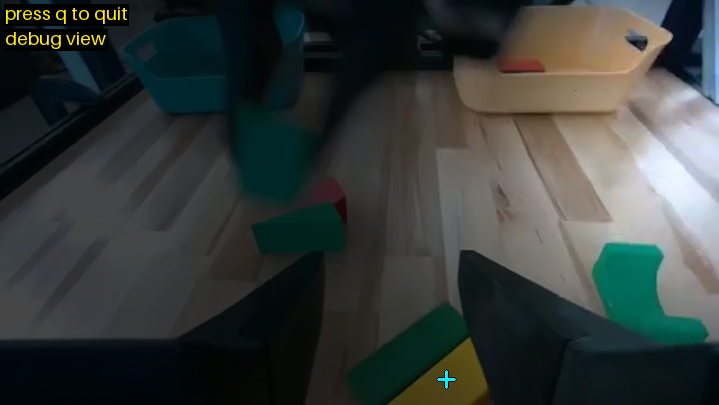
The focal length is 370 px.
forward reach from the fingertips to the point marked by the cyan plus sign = 5 cm.
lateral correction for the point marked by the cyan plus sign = Right.
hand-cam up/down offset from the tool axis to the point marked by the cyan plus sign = 9 cm down.
